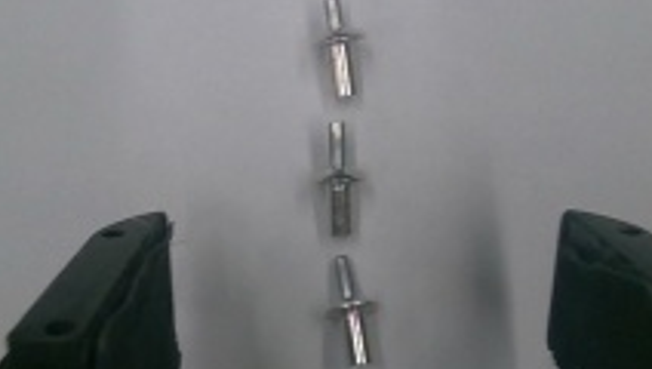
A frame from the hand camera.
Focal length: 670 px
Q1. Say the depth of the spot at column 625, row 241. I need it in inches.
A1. 3.3 in

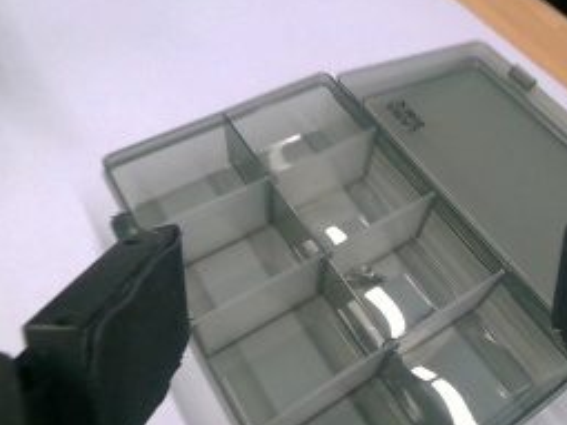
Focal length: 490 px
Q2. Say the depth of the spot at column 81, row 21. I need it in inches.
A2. 14.3 in

